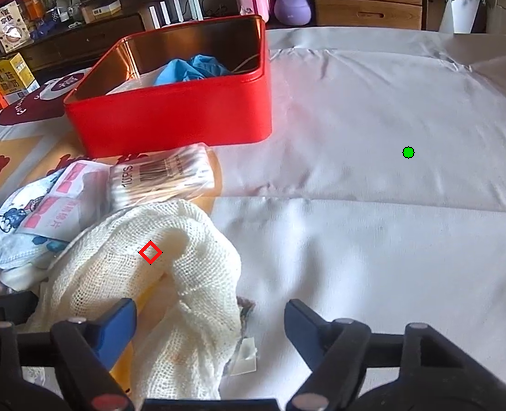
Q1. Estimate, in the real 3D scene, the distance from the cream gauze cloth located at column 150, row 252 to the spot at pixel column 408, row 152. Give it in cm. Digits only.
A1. 20.9

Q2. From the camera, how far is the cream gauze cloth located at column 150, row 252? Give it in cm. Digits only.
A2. 15.2

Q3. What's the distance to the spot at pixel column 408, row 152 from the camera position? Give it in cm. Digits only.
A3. 25.1

